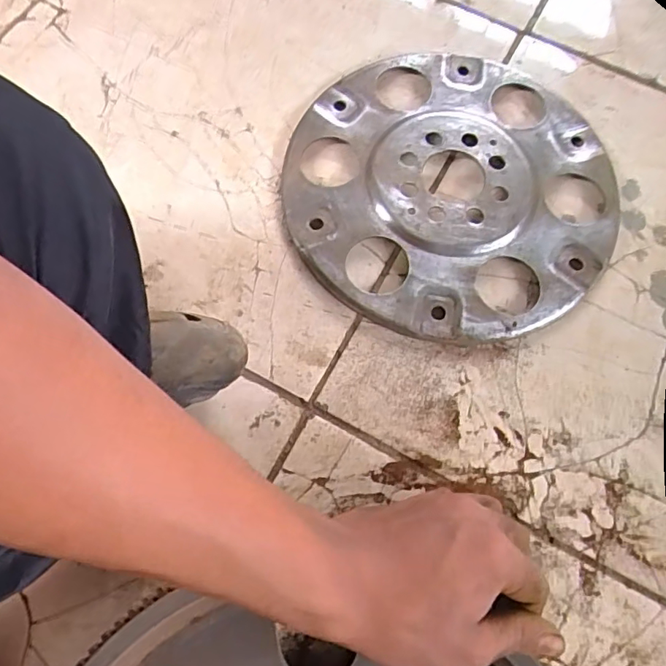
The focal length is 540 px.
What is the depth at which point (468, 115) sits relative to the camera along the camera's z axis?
1.448 feet

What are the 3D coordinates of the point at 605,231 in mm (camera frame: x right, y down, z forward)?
(206, -76, 410)

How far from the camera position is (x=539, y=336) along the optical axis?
397 millimetres

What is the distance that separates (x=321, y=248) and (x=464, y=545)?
236mm

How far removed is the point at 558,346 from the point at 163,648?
12.78 inches

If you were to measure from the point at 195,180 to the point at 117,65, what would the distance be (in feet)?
0.482

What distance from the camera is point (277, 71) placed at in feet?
1.567

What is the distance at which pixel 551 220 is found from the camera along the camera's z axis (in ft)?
1.360

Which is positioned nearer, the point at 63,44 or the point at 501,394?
the point at 501,394

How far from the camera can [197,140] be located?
470mm

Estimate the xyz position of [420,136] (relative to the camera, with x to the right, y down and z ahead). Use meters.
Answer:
(0.069, -0.156, 0.431)

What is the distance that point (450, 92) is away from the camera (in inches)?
17.89

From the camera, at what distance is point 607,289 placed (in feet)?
1.325

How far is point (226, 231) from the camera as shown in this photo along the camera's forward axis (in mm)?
429

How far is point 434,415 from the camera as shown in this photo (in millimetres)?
377

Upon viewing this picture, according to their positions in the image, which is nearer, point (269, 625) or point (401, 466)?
point (269, 625)

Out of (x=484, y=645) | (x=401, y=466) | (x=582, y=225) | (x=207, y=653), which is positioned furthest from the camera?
(x=582, y=225)

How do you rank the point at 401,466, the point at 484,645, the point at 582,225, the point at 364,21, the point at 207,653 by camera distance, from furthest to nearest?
the point at 364,21 → the point at 582,225 → the point at 401,466 → the point at 207,653 → the point at 484,645

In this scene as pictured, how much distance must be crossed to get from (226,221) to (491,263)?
0.683ft

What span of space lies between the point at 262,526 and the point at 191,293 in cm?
23.5

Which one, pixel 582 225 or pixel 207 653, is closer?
pixel 207 653

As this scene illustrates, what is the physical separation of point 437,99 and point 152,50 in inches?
9.95

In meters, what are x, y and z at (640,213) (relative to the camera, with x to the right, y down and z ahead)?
(0.240, -0.093, 0.422)
